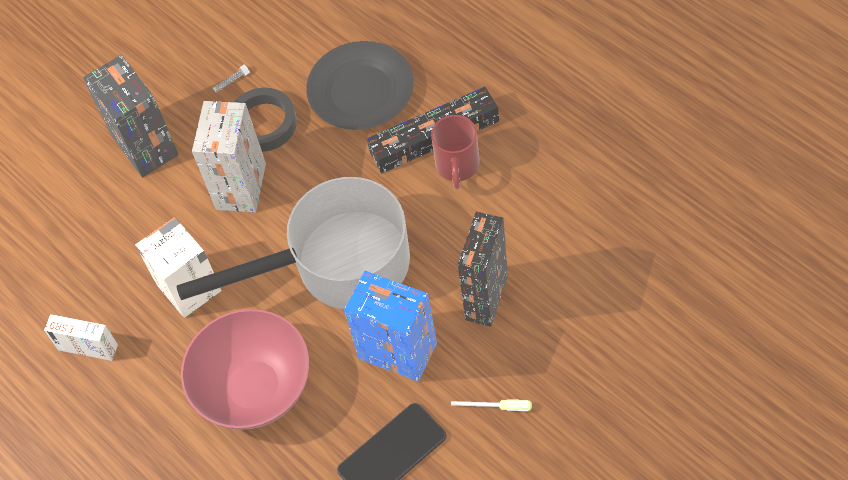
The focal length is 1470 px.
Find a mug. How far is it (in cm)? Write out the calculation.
Location: (455, 148)
Edges: (434, 154), (478, 150)
Size in the image = sqrt((478 - 434)**2 + (154 - 150)**2) = 44 px
True size ~ 6.6 cm
Distance = focal length * true size / size in the image = 1470 * 6.6 / 44 = 220.5 cm
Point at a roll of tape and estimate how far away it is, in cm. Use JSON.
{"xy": [276, 100], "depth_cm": 229.5}
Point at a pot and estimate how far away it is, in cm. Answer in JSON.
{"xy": [331, 242], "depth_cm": 217.6}
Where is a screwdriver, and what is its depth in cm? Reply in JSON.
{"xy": [502, 404], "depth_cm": 201.5}
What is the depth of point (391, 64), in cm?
231.6
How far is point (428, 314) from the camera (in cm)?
198.7
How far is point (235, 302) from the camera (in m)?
2.145
